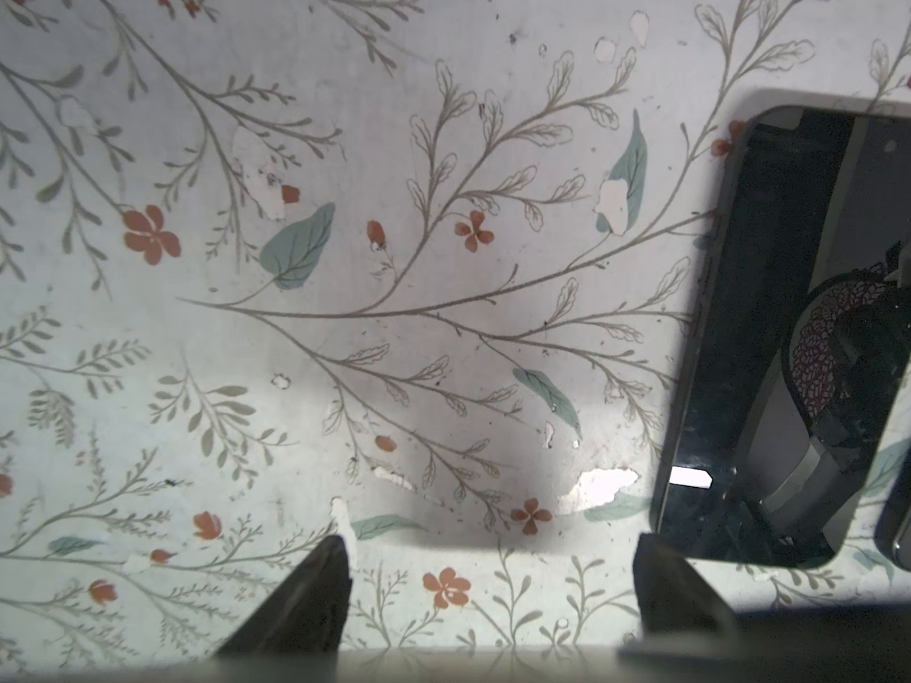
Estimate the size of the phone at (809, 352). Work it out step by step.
Real size ≈ 14.7 cm
Edges: (762, 563), (863, 114)
Size in pixels = √((863 - 762)² + (563 - 114)²) = 460 px
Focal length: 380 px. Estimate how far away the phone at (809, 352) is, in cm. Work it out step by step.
Depth = focal length · real size / size in pixels = 380 · 14.7 / 460 = 12.1 cm
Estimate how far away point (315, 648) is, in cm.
7.8
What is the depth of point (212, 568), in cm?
15.6
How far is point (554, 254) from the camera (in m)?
0.129
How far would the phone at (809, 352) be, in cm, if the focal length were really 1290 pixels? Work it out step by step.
Depth = focal length · real size / size in pixels = 1290 · 14.7 / 460 = 41.2 cm
